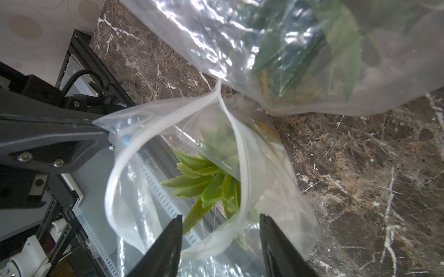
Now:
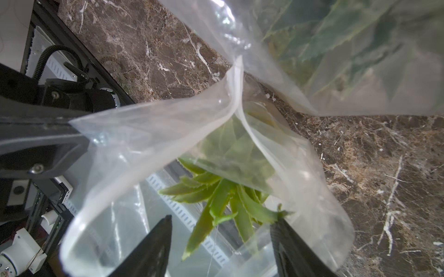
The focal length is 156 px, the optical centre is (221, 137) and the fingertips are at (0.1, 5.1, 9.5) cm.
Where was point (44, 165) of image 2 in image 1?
[64, 161]
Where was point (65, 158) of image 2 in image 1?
[83, 154]
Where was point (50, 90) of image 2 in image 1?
[73, 99]
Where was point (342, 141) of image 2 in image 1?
[333, 152]
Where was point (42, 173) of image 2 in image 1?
[62, 168]
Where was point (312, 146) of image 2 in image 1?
[304, 156]
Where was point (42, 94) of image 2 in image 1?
[67, 102]
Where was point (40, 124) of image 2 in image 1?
[71, 123]
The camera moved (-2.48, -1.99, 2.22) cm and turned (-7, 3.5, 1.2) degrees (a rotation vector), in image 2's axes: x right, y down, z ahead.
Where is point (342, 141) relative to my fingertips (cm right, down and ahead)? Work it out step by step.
In image 1: (333, 152)
Lens distortion: small
Corrected for the turn = (333, 152) rotated by (7, -3.5, -1.2) degrees = (319, 131)
Disparity in x = 319 - 342 = -23 px
Pixels from centre = 319 - 221 = 98 px
Depth = (focal length * move right - pixels from centre * move ahead) / disparity = (156 * (-2.48) - 98 * 2.22) / (-23) = (-386.88 - 217.56) / (-23) = -604.44 / (-23) = 26.3 cm
Right of the camera: about 20.6 cm
Down from the camera: about 0.6 cm
Offset = (right, down, depth) - fingertips = (20.6, 0.6, 26.3) - (0.1, 5.1, 9.5) = (20.5, -4.5, 16.8) cm
If I closed now, would that point be between the fingertips? no
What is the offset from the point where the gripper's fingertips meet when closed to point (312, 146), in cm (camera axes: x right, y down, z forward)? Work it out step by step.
In image 1: (304, 156)
Lens distortion: small
Corrected for the turn = (304, 156) rotated by (7, -3.5, -1.2) degrees = (292, 135)
Disparity in x = 292 - 312 = -20 px
Pixels from centre = 292 - 221 = 71 px
Depth = (focal length * move right - pixels from centre * move ahead) / disparity = (156 * (-2.48) - 71 * 2.22) / (-20) = (-386.88 - 157.62) / (-20) = -544.5 / (-20) = 27.2 cm
Right of the camera: about 16.0 cm
Down from the camera: about 1.4 cm
Offset = (right, down, depth) - fingertips = (16.0, 1.4, 27.2) - (0.1, 5.1, 9.5) = (15.9, -3.7, 17.7) cm
If I closed now, would that point be between the fingertips? no
